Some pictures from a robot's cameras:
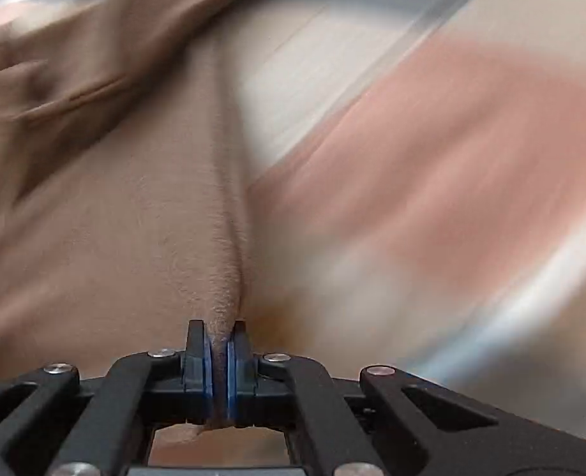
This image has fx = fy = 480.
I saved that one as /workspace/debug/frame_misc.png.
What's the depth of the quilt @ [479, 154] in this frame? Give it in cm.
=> 21.5
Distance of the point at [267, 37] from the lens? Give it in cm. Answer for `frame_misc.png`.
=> 25.4
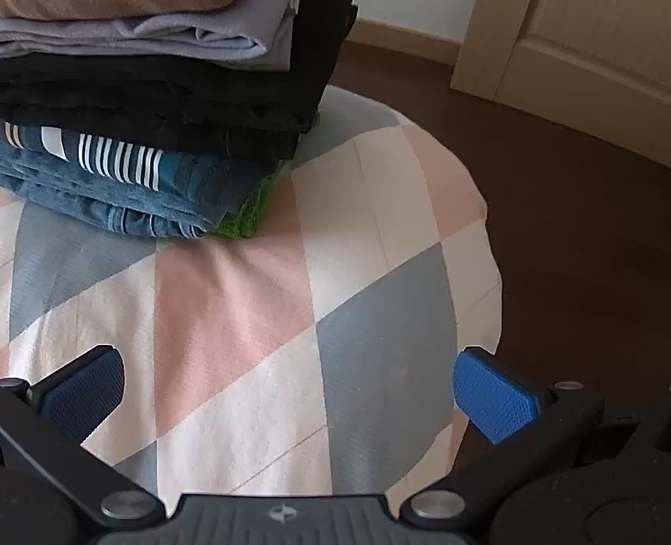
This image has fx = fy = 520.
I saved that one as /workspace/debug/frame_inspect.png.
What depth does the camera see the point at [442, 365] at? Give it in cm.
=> 39.3
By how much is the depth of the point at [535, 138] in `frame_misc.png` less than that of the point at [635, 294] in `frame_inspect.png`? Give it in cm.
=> 93.0
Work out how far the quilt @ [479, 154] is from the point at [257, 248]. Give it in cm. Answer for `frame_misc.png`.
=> 12.1
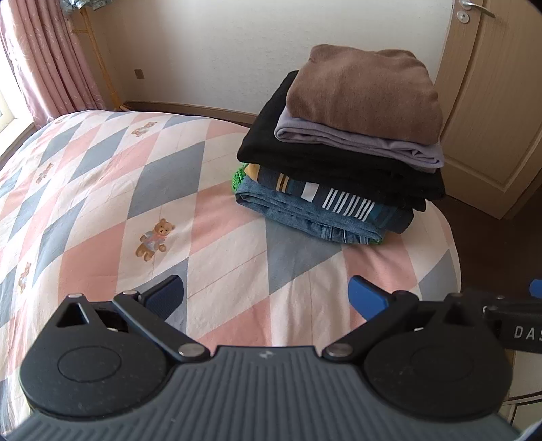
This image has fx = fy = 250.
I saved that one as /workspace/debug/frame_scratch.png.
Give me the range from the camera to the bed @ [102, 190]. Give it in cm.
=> 43.6
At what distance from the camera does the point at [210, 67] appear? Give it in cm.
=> 135.6
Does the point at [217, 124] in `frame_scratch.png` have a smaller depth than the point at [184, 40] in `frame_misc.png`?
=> no
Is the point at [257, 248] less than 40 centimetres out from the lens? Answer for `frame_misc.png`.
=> yes
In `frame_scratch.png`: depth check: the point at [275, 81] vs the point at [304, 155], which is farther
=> point at [275, 81]
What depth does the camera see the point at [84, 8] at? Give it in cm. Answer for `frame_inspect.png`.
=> 23.2
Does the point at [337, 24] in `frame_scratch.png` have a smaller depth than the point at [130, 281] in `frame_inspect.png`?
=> no
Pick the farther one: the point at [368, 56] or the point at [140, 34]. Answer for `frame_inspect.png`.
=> point at [368, 56]
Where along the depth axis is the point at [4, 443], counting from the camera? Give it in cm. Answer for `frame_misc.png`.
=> 5.6
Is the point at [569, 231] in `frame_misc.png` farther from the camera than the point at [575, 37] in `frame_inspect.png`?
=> no
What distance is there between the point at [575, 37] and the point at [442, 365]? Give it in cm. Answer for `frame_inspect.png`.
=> 107.1
